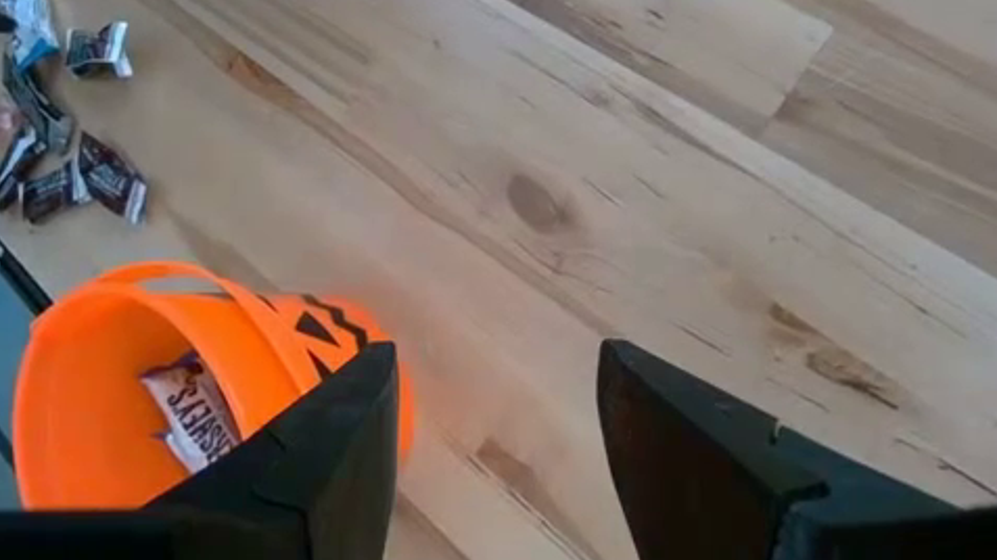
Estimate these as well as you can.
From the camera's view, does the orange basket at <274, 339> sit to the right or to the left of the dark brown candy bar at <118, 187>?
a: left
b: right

b: right

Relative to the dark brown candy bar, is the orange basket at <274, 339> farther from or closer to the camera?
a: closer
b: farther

a: closer

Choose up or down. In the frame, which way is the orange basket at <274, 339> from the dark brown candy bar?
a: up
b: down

b: down

